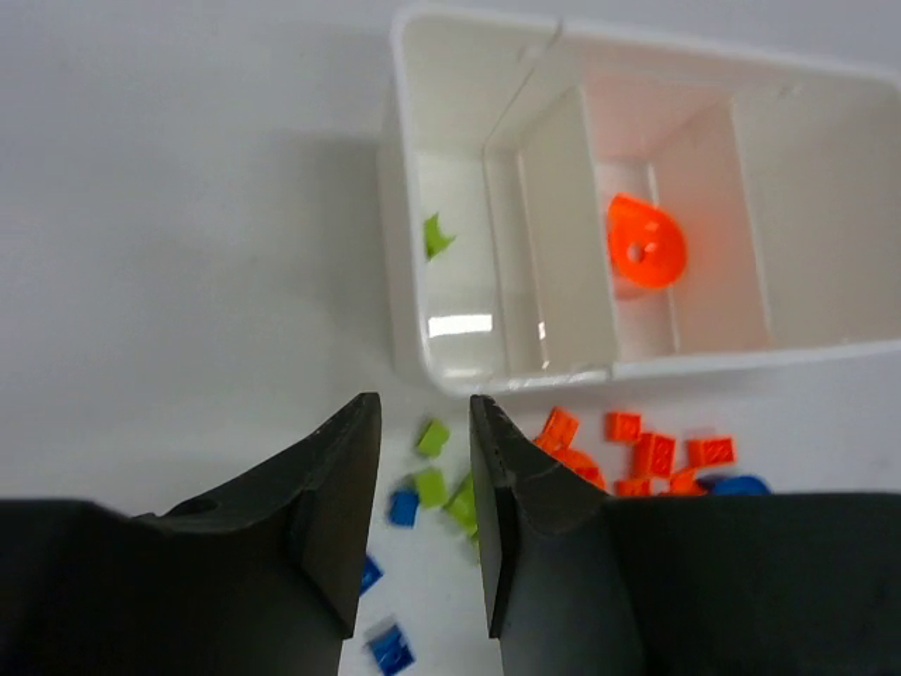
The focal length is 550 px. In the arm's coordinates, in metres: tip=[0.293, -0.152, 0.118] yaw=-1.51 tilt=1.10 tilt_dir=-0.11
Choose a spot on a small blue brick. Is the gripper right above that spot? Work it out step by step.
Small blue brick: pixel (404, 500)
Going straight down, the gripper lands at: (365, 425)
Offset right in the image ≈ 0.018 m
Offset up in the image ≈ -0.035 m
Image right, in the arm's axes = (cos(yaw), sin(yaw)) = (cos(-1.51), sin(-1.51)) = (0.061, -0.998)
Image up, in the arm's axes = (-sin(yaw), cos(yaw)) = (0.998, 0.061)
Move = offset right × image right + offset up × image up = 0.018 × (0.061, -0.998) + (-0.035) × (0.998, 0.061) = (-0.034, -0.020) m
New position = tip + move = (0.293, -0.152) + (-0.034, -0.020) = (0.259, -0.172) m
Distance to move = √((-0.034)² + (-0.020)²) = 0.039 m
Lined up (within 0.02 m)? 0.039 ≥ 0.02, so no
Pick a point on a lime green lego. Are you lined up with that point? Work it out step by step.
Lime green lego: pixel (430, 479)
Going straight down, the gripper lands at: (365, 425)
Offset right in the image ≈ 0.029 m
Offset up in the image ≈ -0.025 m
Image right, in the arm's axes = (cos(yaw), sin(yaw)) = (cos(-1.51), sin(-1.51)) = (0.061, -0.998)
Image up, in the arm's axes = (-sin(yaw), cos(yaw)) = (0.998, 0.061)
Move = offset right × image right + offset up × image up = 0.029 × (0.061, -0.998) + (-0.025) × (0.998, 0.061) = (-0.023, -0.030) m
New position = tip + move = (0.293, -0.152) + (-0.023, -0.030) = (0.270, -0.182) m
Distance to move = √((-0.023)² + (-0.030)²) = 0.038 m
Lined up (within 0.02 m)? 0.038 ≥ 0.02, so no
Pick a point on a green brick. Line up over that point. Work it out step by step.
Green brick: pixel (437, 435)
Going straight down, the gripper lands at: (365, 425)
Offset right in the image ≈ 0.034 m
Offset up in the image ≈ -0.005 m
Image right, in the arm's axes = (cos(yaw), sin(yaw)) = (cos(-1.51), sin(-1.51)) = (0.061, -0.998)
Image up, in the arm's axes = (-sin(yaw), cos(yaw)) = (0.998, 0.061)
Move = offset right × image right + offset up × image up = 0.034 × (0.061, -0.998) + (-0.005) × (0.998, 0.061) = (-0.003, -0.034) m
New position = tip + move = (0.293, -0.152) + (-0.003, -0.034) = (0.290, -0.186) m
Distance to move = √((-0.003)² + (-0.034)²) = 0.034 m
Already lined up (within 0.02 m)? 0.034 ≥ 0.02, so no
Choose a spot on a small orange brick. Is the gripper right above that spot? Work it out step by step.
Small orange brick: pixel (621, 426)
Going straight down, the gripper lands at: (365, 425)
Offset right in the image ≈ 0.138 m
Offset up in the image ≈ 0.000 m
Image right, in the arm's axes = (cos(yaw), sin(yaw)) = (cos(-1.51), sin(-1.51)) = (0.061, -0.998)
Image up, in the arm's axes = (-sin(yaw), cos(yaw)) = (0.998, 0.061)
Move = offset right × image right + offset up × image up = 0.138 × (0.061, -0.998) + 0.000 × (0.998, 0.061) = (0.008, -0.138) m
New position = tip + move = (0.293, -0.152) + (0.008, -0.138) = (0.301, -0.290) m
Distance to move = √(0.008² + (-0.138)²) = 0.138 m
Lined up (within 0.02 m)? 0.138 ≥ 0.02, so no
